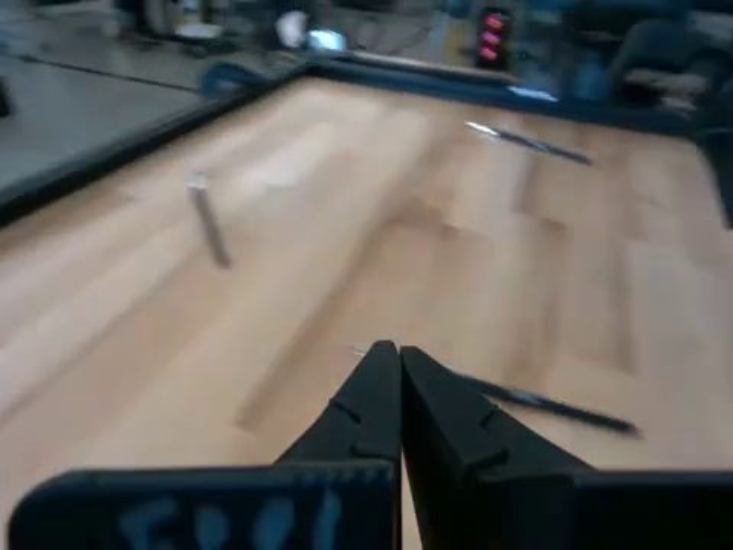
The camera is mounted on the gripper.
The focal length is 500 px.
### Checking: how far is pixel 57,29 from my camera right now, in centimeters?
405.0 centimeters

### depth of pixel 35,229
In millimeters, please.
329 millimeters

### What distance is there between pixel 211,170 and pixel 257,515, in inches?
16.6 inches

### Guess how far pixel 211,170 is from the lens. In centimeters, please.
42.3 centimeters

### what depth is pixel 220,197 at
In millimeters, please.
385 millimeters

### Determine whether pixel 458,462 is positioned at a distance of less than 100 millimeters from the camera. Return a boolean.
True

